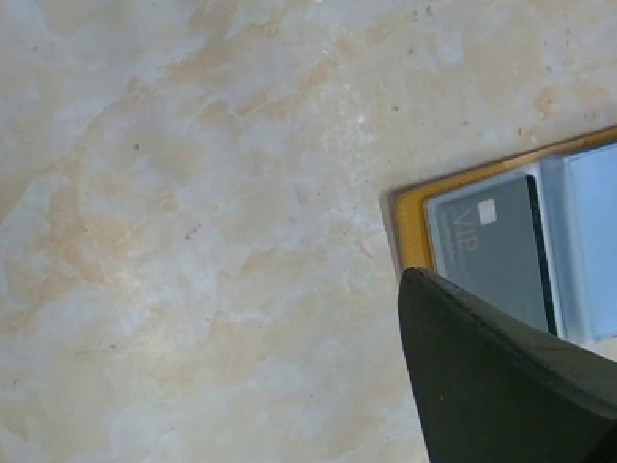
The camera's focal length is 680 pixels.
Q: Given pixel (41,180) and pixel (363,226), return the one closer to the camera.
A: The nearer one is pixel (41,180).
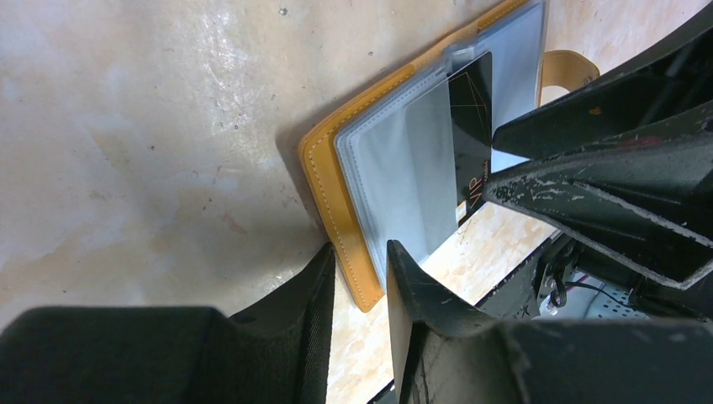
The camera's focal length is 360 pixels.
Q: Given pixel (562,302) and pixel (142,300), return the one closer to the camera.
A: The nearer one is pixel (142,300).
